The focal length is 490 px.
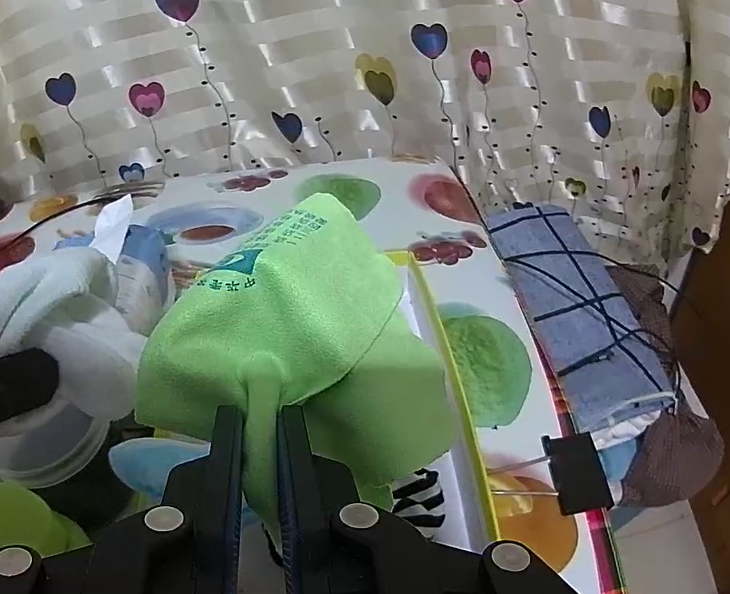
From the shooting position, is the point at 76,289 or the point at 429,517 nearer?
the point at 76,289

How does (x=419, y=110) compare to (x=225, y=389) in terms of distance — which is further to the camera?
(x=419, y=110)

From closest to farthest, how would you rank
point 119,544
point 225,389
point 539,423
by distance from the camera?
point 119,544
point 225,389
point 539,423

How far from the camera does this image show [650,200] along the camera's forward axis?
76.4cm

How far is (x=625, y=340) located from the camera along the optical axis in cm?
57.0

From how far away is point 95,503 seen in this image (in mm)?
181

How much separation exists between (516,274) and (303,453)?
1.937 ft

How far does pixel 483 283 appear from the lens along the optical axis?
0.364m

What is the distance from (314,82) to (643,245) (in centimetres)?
62.8

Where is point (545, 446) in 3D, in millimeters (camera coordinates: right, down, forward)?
(104, 81, 254)

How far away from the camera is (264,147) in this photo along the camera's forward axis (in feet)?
2.161

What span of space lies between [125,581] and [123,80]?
0.661 m

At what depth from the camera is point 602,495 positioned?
0.738 feet

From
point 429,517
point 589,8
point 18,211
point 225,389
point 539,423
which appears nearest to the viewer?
point 225,389

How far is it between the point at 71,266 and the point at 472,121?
61.6 cm

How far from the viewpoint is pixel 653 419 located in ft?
1.782

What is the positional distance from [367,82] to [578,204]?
39.1 cm

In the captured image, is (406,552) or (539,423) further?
(539,423)

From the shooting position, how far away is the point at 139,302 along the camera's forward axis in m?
0.261

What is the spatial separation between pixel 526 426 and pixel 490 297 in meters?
0.113

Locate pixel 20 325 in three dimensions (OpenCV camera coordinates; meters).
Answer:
(-0.100, 0.009, 0.119)

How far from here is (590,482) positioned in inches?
9.11

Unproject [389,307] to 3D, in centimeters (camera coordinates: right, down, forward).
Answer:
(0.7, 0.3, 13.7)
